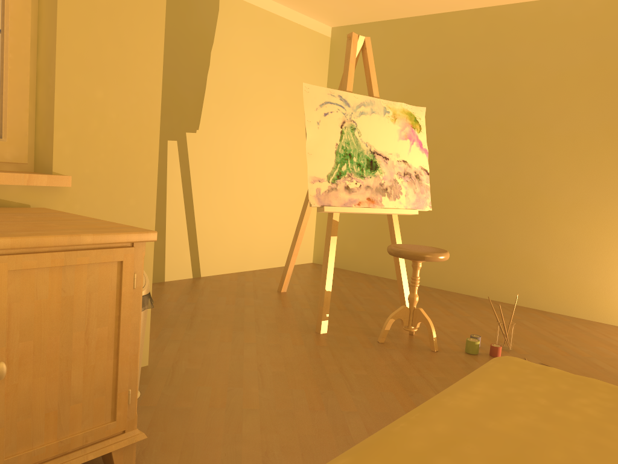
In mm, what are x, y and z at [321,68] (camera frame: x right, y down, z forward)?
(123, -1628, 5338)

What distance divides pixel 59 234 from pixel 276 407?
45.0 inches

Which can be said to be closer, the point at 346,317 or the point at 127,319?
the point at 127,319

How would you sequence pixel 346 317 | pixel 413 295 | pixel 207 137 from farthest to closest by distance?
pixel 207 137, pixel 346 317, pixel 413 295

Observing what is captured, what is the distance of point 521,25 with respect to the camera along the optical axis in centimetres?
425

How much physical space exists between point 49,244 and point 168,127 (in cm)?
287

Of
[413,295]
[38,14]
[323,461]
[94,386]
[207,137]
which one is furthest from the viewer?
[207,137]

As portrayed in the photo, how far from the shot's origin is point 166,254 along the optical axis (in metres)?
4.14

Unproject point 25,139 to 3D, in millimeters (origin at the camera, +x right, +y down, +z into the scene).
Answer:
(-1063, -348, 2008)

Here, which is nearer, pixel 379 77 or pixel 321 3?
pixel 321 3

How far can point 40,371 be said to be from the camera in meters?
1.33

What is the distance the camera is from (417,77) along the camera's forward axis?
482 cm

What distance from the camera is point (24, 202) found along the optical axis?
1.91 m

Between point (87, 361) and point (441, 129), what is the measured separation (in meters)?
3.91

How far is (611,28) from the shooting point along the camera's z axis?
386 centimetres

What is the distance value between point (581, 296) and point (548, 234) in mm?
518

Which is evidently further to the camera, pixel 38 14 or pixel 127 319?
pixel 38 14

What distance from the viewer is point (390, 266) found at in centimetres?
506

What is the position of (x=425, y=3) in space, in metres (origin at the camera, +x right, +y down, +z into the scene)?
(0.97, -1.90, 4.46)

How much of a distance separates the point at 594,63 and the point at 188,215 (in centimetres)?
327

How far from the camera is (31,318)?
4.26 ft

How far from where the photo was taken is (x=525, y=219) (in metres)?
4.28

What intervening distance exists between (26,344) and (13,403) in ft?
0.47
